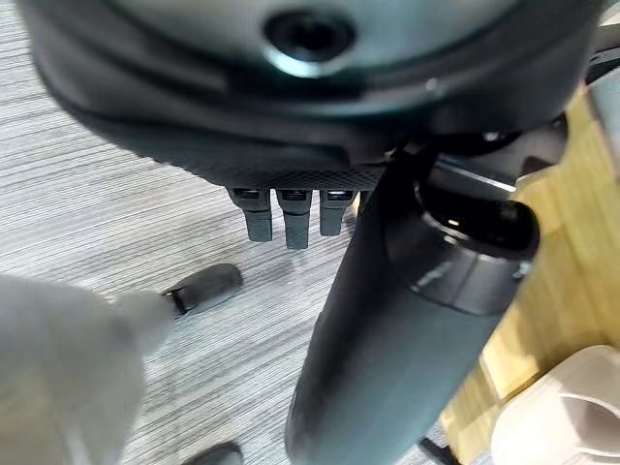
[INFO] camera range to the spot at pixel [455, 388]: 6 cm
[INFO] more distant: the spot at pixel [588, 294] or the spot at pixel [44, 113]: the spot at pixel [44, 113]
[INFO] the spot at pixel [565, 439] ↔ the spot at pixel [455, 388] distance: 42 cm
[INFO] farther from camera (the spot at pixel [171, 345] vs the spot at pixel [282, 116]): the spot at pixel [171, 345]
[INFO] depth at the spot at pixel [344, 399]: 7 cm
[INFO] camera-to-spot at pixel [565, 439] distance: 33 cm
